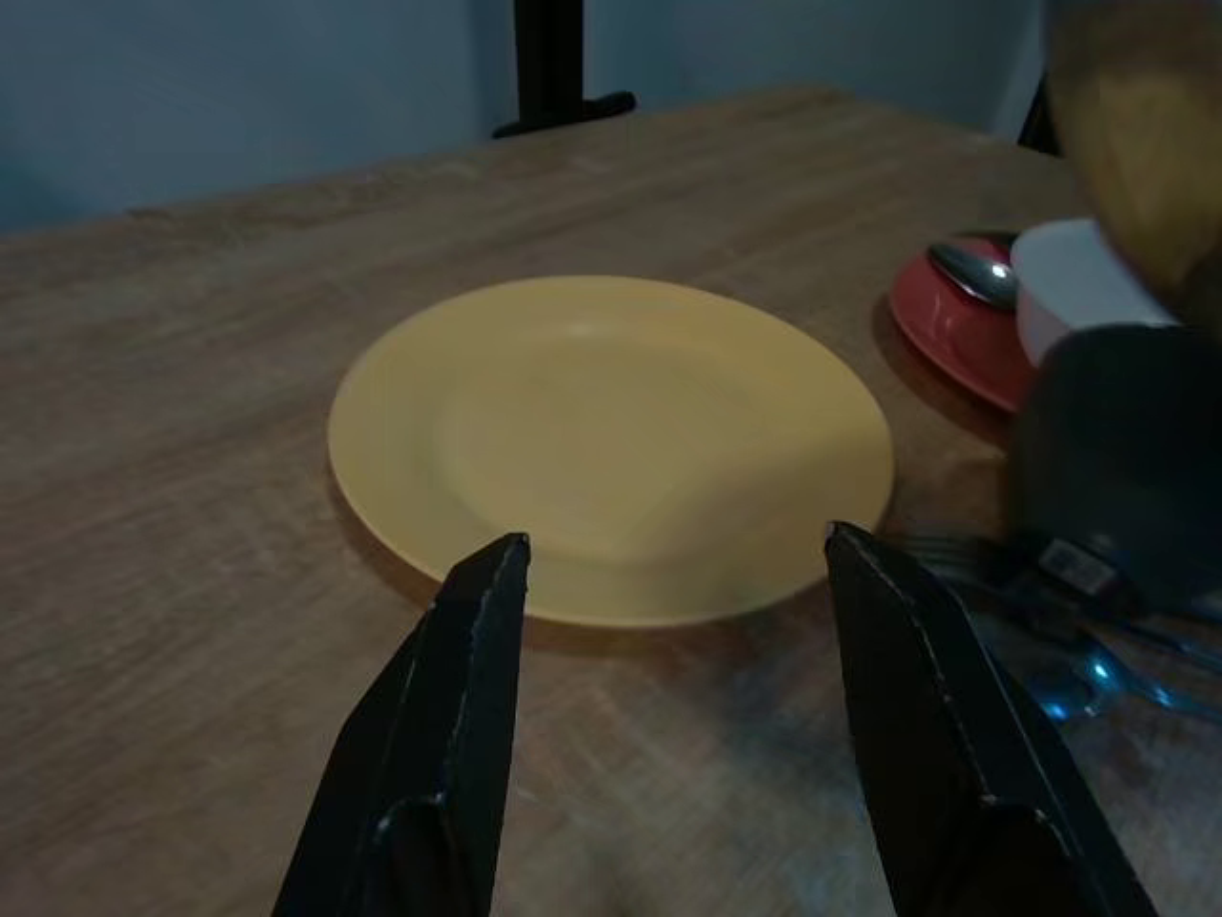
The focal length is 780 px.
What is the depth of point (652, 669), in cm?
23.3
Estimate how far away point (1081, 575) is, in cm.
23.6
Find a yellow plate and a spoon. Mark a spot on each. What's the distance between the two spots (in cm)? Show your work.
Yellow plate: at (673, 440), depth: about 31.4 cm
Spoon: at (986, 277), depth: about 41.3 cm
Difference in the image plane: about 19.5 cm
Depth difference = 41.3 - 31.4 = 9.9 cm
Straight-line distance = sqrt(difference in the image plane^2 + depth difference^2) = sqrt(19.5^2 + 9.9^2) = 21.9 cm
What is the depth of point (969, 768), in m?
0.07
